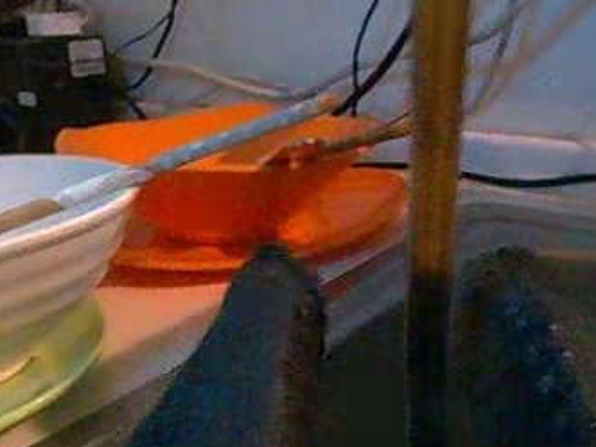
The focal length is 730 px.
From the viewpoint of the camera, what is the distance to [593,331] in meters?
0.074

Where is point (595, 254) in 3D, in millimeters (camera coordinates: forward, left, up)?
(392, -166, -17)

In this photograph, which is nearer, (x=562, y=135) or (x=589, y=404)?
(x=589, y=404)

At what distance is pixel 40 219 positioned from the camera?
0.930 feet

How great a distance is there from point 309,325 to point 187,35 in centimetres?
64.6

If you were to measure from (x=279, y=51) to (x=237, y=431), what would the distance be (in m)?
0.580

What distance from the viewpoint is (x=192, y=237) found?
0.408m

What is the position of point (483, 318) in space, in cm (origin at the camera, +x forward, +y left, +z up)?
(9.0, -2.4, -1.2)

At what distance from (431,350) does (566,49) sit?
1.418 feet

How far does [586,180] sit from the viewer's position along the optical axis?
47.2 cm

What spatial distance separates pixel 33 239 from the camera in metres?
0.237

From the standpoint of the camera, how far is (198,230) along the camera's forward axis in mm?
402

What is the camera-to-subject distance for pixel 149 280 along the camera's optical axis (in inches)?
14.99

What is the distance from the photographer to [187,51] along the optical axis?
696 millimetres

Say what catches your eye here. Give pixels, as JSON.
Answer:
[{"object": "thin utensil", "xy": [442, 70]}]

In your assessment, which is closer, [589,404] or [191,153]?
[589,404]

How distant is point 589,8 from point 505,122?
0.320ft
